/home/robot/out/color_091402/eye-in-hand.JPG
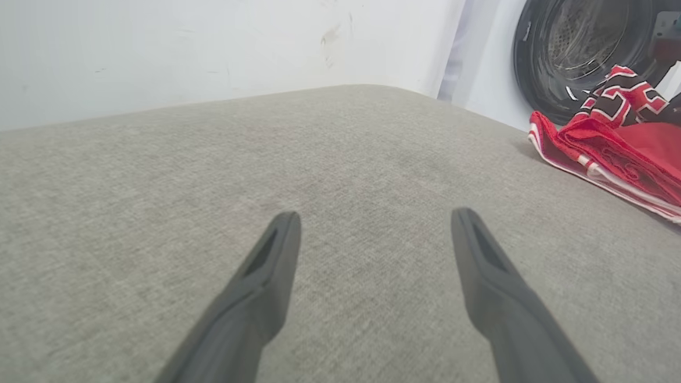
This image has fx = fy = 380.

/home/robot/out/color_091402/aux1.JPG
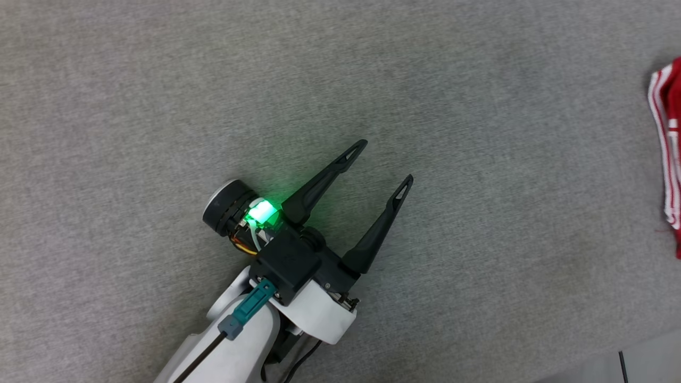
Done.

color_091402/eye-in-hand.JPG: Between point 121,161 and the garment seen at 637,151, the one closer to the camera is point 121,161.
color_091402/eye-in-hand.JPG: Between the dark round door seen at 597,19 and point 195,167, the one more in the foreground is point 195,167.
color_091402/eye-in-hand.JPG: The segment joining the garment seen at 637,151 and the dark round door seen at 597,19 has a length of 0.827 m.
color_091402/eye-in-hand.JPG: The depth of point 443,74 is 1.132 m.
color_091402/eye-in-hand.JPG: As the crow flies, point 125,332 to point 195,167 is 0.112 m.
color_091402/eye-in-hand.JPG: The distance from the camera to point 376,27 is 0.794 m.
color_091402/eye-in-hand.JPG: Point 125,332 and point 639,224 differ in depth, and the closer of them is point 125,332.
